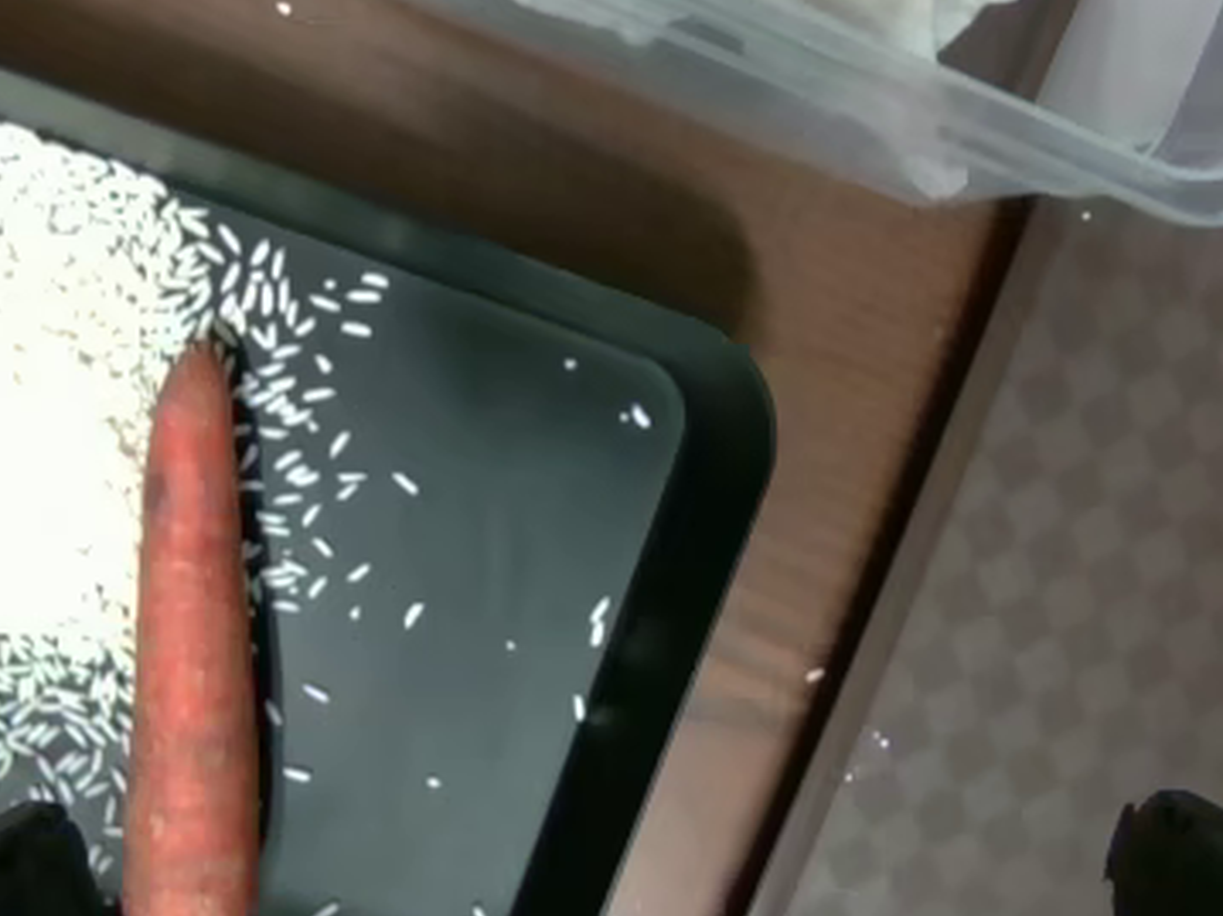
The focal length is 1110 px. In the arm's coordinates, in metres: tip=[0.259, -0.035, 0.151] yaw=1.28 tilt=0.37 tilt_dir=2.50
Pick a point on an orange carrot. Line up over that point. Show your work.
Orange carrot: at (195, 744)
Going straight down, the gripper lands at: (496, 540)
Offset right in the picture ≈ -0.063 m
Offset up in the picture ≈ -0.038 m
Picture right, in the arm's axes = (cos(yaw), sin(yaw)) = (cos(1.28), sin(1.28)) = (0.287, 0.958)
Picture up, in the arm's axes = (-sin(yaw), cos(yaw)) = (-0.958, 0.287)
Move = offset right × picture right + offset up × picture up = -0.063 × (0.287, 0.958) + (-0.038) × (-0.958, 0.287) = (0.018, -0.071) m
Target = tip + move = (0.259, -0.035) + (0.018, -0.071) = (0.277, -0.106) m
Distance to move = √(0.018² + (-0.071)²) = 0.073 m
Lined up before moving (within 0.02 m)? 0.073 ≥ 0.02, so no
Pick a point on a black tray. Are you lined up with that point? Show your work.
Black tray: at (574, 515)
Going straight down, the gripper lands at: (496, 540)
Offset right in the picture ≈ 0.018 m
Offset up in the picture ≈ 0.006 m
Picture right, in the arm's axes = (cos(yaw), sin(yaw)) = (cos(1.28), sin(1.28)) = (0.287, 0.958)
Picture up, in the arm's axes = (-sin(yaw), cos(yaw)) = (-0.958, 0.287)
Move = offset right × picture right + offset up × picture up = 0.018 × (0.287, 0.958) + 0.006 × (-0.958, 0.287) = (-0.001, 0.019) m
Target = tip + move = (0.259, -0.035) + (-0.001, 0.019) = (0.258, -0.016) m
Distance to move = √((-0.001)² + 0.019²) = 0.019 m
Lined up (within 0.02 m)? 0.019 < 0.02, so yes
